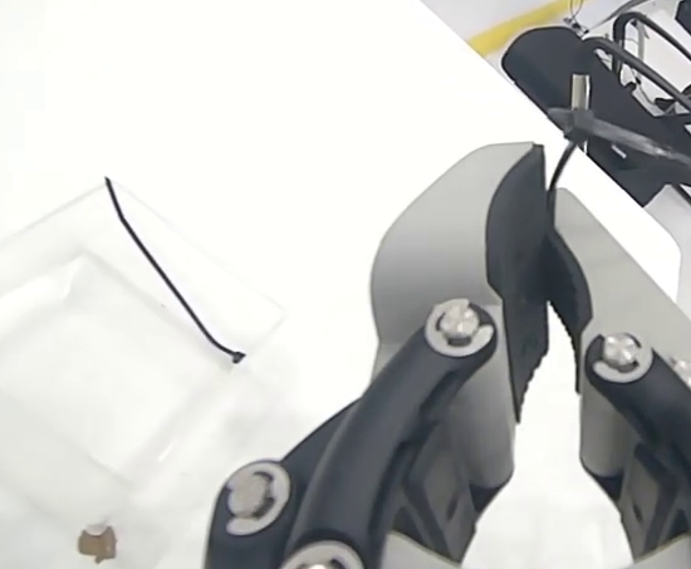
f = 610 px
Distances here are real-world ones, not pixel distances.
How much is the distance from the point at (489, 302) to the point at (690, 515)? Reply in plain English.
About 4.0 centimeters.
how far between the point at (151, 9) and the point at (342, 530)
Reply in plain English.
I get 43.3 centimeters.
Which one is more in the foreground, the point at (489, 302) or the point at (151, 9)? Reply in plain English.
Closer: the point at (489, 302)
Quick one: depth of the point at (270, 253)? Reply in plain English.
Close to 35.7 centimeters.
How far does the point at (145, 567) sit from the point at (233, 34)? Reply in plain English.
Just about 34.7 centimeters.
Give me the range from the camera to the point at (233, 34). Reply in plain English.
45.7 centimeters.
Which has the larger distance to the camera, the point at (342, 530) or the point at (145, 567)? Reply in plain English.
Probably the point at (145, 567).
